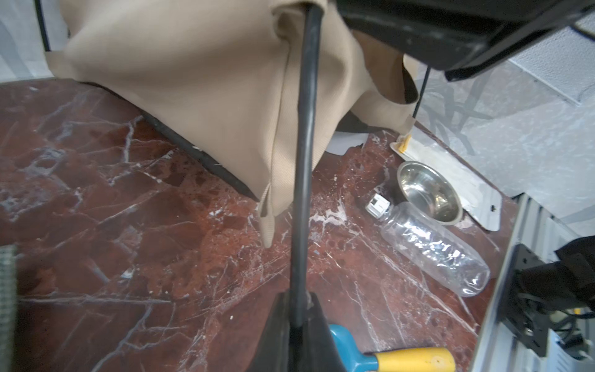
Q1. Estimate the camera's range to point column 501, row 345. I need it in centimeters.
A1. Depth: 31.0 centimeters.

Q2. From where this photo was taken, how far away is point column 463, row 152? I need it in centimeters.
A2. Close to 63.6 centimeters.

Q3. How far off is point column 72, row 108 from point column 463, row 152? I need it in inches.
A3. Approximately 36.1 inches.

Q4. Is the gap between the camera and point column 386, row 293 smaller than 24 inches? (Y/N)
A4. Y

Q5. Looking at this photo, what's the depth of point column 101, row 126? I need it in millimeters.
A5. Maybe 324 millimeters.

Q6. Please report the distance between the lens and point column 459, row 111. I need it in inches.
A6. 24.0 inches.

